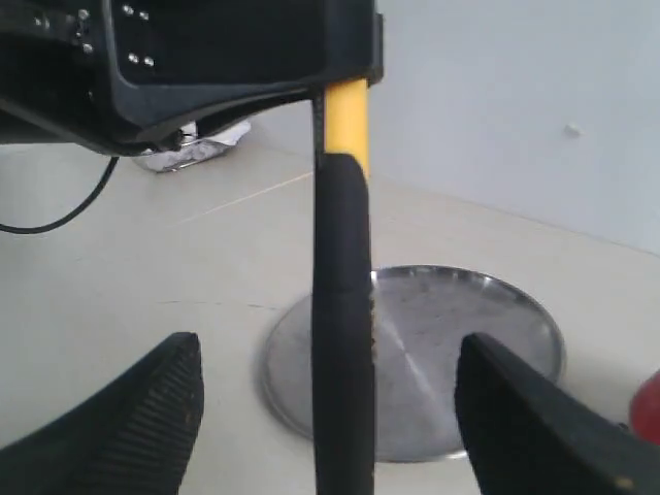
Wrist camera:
1. Please report the distance between the lens and the spot at pixel 418,406.
[A] 123.8 cm [B] 70.9 cm [C] 40.6 cm [D] 23.2 cm
C
2. How far does the spot at pixel 618,317 lie from the point of view of this shot?
[A] 30.7 cm [B] 46.9 cm [C] 20.1 cm
B
3. Find the depth of the spot at pixel 458,38.
[A] 91.8 cm [B] 65.4 cm
B
